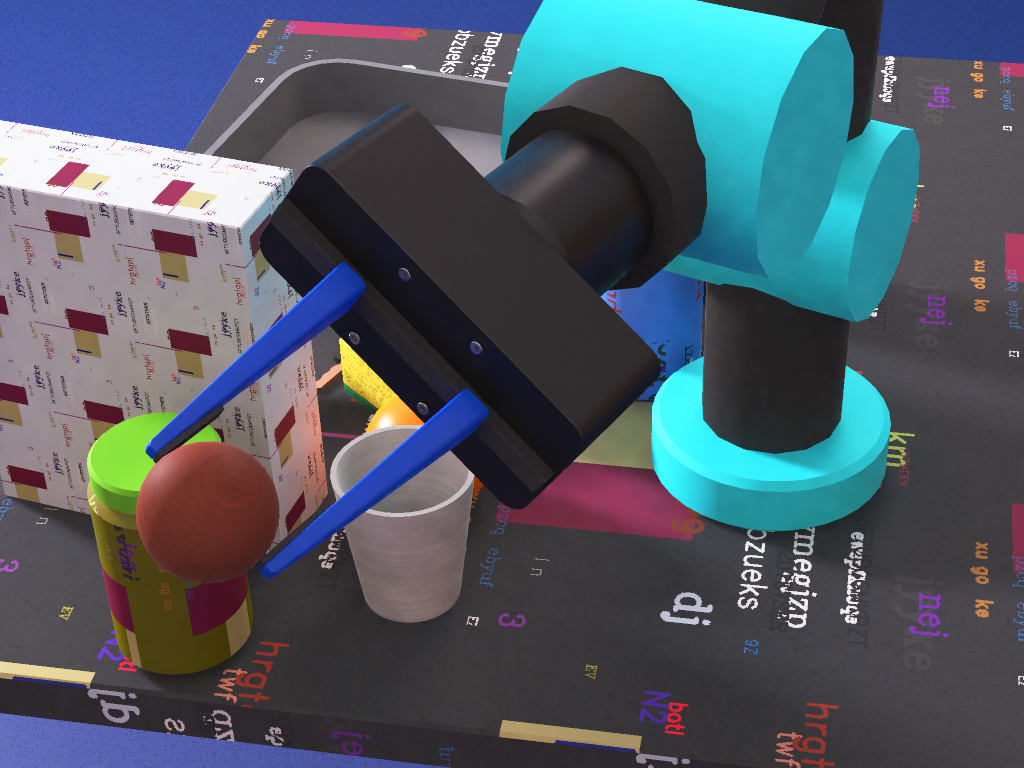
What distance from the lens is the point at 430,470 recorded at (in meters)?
1.021

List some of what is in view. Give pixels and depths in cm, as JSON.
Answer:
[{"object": "box", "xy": [140, 310], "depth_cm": 98.3}, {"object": "cup", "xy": [409, 545], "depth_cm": 97.1}]

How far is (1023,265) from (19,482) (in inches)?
25.04

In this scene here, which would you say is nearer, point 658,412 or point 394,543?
point 394,543

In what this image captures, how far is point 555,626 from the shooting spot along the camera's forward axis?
1007 mm

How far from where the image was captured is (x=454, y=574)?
3.298ft

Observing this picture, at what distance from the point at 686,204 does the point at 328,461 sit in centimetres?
44.3

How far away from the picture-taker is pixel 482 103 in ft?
4.581

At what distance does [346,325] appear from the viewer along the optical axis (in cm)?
68.3

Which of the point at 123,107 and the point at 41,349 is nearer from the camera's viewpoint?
the point at 41,349

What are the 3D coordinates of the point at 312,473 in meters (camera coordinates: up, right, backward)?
(-0.049, -0.108, -1.069)

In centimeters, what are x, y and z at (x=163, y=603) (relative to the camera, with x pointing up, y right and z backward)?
(-10.6, -16.8, -95.0)

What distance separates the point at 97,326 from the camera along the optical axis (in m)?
1.000

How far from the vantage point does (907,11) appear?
9.751ft

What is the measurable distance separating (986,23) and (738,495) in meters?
2.063

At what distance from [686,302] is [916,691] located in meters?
0.268

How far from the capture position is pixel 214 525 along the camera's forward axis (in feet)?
1.884

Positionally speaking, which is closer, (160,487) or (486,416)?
(160,487)
